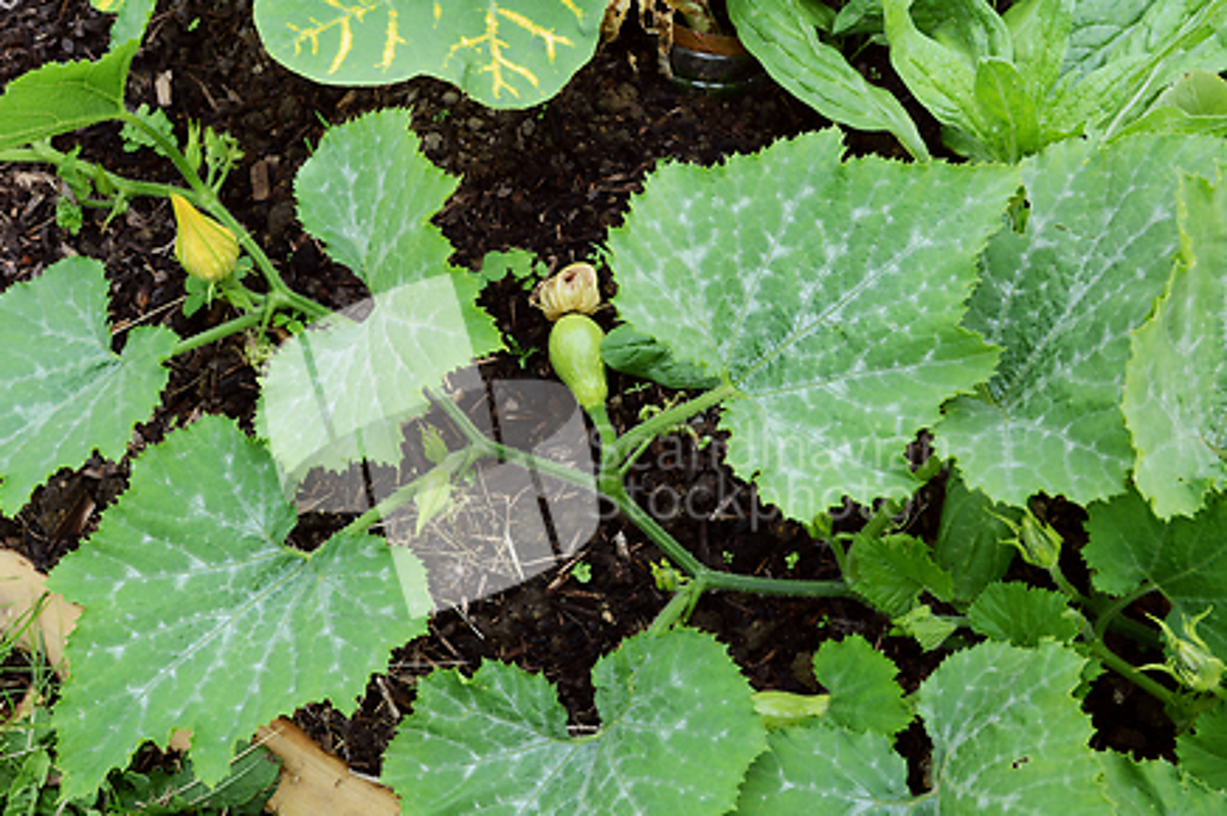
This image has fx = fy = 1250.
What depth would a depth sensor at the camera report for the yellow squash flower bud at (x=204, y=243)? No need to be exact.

878 millimeters.

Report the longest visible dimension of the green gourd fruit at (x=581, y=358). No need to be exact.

69 millimeters.

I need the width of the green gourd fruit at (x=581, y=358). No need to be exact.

36 millimeters.

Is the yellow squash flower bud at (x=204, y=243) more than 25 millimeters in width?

Yes.

